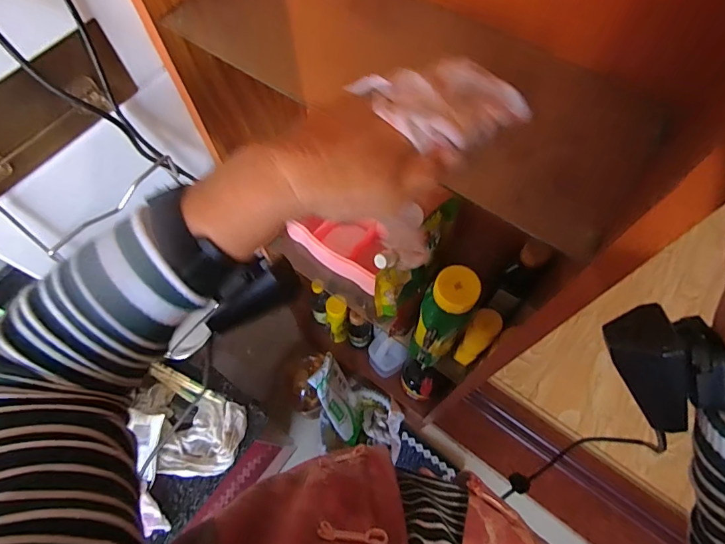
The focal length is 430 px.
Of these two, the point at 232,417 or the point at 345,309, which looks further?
the point at 345,309

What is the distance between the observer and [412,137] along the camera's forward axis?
272mm

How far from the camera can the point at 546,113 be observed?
34.5cm

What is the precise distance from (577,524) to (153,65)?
155.4 cm

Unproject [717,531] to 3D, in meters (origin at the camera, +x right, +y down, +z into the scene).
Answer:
(0.196, 0.144, 0.241)

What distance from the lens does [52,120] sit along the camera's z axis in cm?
37.6

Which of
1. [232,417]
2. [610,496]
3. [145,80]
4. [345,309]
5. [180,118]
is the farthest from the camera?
[610,496]

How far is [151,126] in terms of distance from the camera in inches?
18.14

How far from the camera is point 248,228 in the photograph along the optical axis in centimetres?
25.4

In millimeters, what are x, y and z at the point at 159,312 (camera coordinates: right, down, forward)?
(-125, 25, 260)

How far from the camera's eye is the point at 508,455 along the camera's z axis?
1.371 meters

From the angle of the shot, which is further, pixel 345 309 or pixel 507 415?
pixel 507 415

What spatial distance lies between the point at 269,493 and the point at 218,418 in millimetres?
367

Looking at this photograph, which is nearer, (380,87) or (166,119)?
(380,87)

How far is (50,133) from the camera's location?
382 mm

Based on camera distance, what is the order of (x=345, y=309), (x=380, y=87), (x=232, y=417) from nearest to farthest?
(x=380, y=87), (x=232, y=417), (x=345, y=309)

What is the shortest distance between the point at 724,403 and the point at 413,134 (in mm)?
214

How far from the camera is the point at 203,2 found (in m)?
0.404

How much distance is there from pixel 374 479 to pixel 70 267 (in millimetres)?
256

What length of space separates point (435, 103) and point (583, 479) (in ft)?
4.633

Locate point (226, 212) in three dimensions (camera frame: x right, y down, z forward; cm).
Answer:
(-8.1, -3.5, 25.3)

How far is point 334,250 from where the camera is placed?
0.744 meters

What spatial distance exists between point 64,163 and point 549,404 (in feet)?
4.630
